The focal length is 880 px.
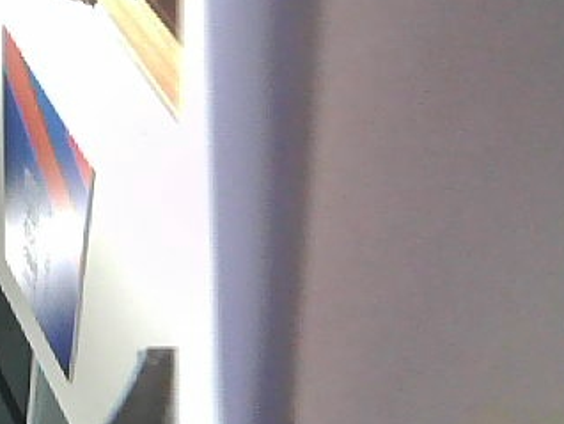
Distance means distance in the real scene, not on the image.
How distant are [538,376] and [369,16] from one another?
0.627 feet

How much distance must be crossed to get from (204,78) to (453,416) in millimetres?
427

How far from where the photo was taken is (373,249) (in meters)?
0.445

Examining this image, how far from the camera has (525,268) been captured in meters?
0.424

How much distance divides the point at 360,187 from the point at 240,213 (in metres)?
0.366

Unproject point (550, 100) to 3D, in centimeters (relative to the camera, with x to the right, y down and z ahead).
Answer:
(11.3, -4.8, 38.5)

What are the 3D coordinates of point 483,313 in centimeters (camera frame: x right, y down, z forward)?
(9.7, 4.9, 44.1)

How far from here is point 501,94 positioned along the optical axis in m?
0.392

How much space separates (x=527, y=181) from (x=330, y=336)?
0.134 metres

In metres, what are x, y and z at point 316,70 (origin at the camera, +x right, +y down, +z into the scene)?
(0.015, -0.063, 0.391)

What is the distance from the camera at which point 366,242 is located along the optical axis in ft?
1.458

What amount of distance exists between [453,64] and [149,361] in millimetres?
309

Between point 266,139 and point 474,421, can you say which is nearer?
point 266,139

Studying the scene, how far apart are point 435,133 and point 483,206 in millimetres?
42

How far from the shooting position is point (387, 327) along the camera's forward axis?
0.460 m

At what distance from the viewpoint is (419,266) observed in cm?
44.1

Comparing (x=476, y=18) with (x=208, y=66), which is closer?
(x=208, y=66)

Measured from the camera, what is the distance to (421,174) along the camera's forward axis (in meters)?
0.423

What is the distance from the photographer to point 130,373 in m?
1.099

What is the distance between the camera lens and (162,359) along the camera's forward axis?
0.109m
